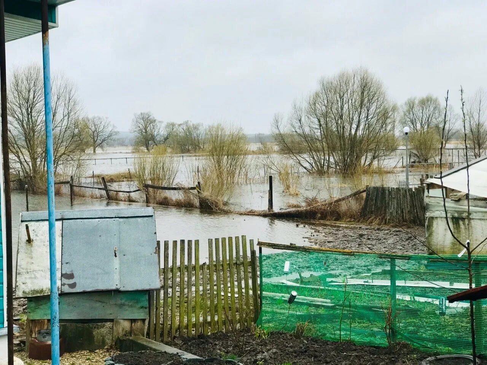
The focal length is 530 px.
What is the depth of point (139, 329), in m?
6.188
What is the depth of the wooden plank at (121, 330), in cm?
612.1
